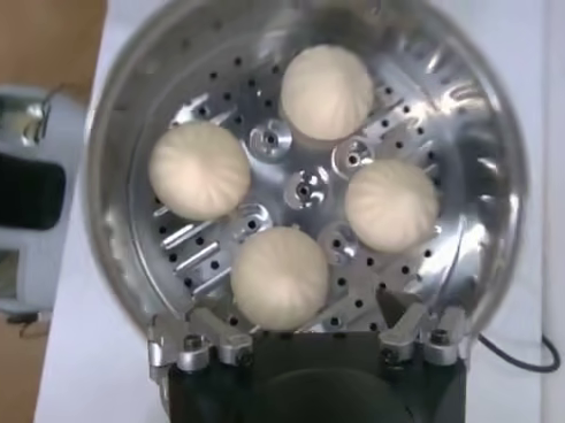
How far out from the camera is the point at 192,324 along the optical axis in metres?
0.172

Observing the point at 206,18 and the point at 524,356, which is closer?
the point at 206,18

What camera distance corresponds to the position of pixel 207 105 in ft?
1.063

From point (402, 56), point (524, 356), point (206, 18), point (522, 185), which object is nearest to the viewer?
point (522, 185)

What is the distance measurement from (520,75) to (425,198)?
13.95 inches

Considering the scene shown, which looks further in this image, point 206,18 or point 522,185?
point 206,18

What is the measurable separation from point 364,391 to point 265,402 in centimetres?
3.4

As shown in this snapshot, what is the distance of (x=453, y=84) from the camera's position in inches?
11.27

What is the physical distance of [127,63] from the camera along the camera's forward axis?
0.831 ft

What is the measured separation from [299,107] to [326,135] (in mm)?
30

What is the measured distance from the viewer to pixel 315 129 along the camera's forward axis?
11.90 inches

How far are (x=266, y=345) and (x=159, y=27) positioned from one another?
219 millimetres

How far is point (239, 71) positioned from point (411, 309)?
0.245m

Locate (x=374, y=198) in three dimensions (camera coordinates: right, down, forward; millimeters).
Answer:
(68, -10, 278)

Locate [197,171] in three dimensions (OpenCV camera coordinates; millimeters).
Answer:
(-61, -28, 275)

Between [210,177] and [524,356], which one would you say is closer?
[210,177]

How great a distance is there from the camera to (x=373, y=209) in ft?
0.912

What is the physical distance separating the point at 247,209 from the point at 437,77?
18.7 centimetres

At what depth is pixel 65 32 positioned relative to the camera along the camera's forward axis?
124.3 cm

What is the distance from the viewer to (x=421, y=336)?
0.158 m

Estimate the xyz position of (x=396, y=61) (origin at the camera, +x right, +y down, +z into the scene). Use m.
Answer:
(0.098, -0.129, 0.324)

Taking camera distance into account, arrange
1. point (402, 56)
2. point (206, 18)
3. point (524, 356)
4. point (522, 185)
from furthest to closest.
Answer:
point (524, 356), point (402, 56), point (206, 18), point (522, 185)

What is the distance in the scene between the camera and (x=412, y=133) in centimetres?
32.3
